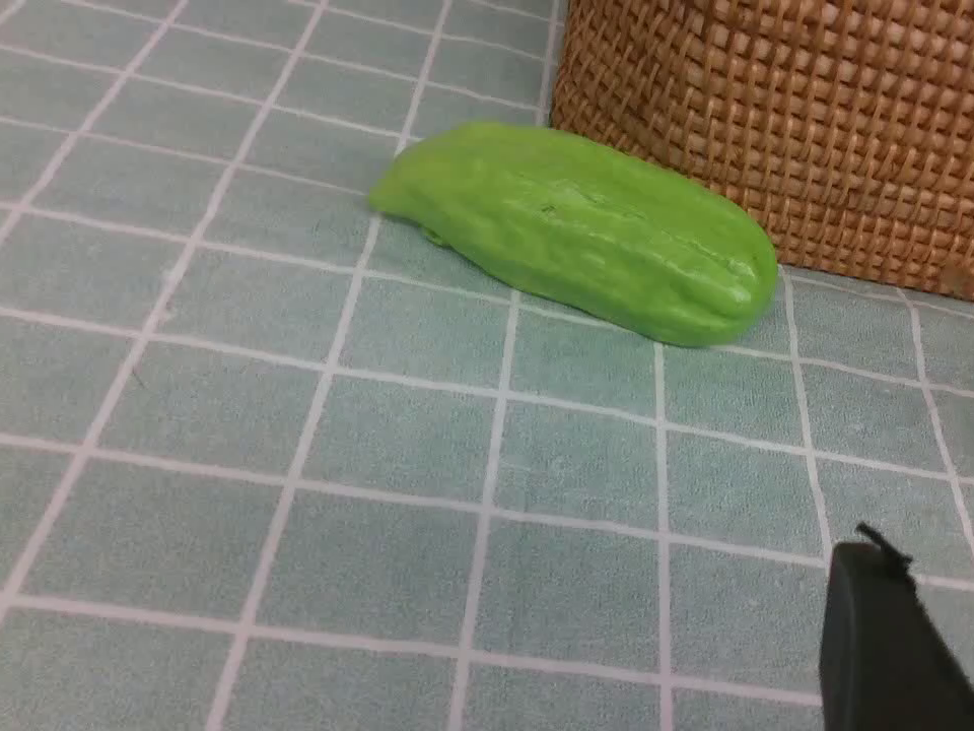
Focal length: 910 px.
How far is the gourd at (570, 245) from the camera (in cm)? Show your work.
True span: about 5.3 cm
Endpoints: (551, 300), (607, 146)
Span in pixels = sqrt((607 - 551)^2 + (300 - 146)^2) = 164 px
Depth = focal length * true span / span in pixels = 910 * 5.3 / 164 = 29.4 cm
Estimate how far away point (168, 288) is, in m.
0.271
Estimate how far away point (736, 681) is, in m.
0.231
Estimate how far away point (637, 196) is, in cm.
28.7
